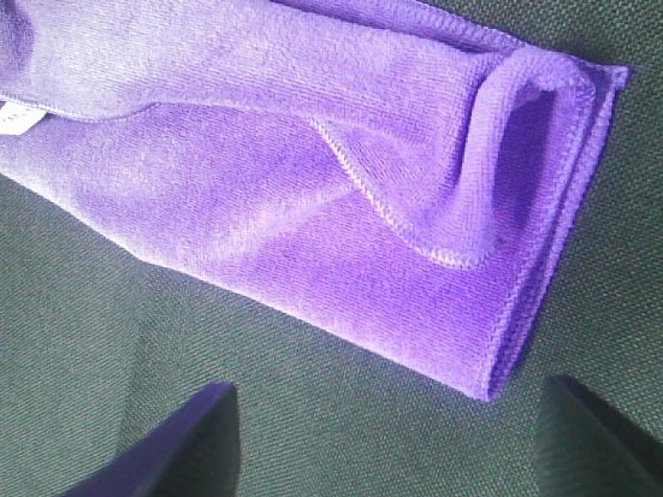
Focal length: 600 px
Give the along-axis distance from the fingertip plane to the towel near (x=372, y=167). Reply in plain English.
4.6 in ahead.

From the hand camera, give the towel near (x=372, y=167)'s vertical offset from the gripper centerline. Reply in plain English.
Go 1.1 in up.

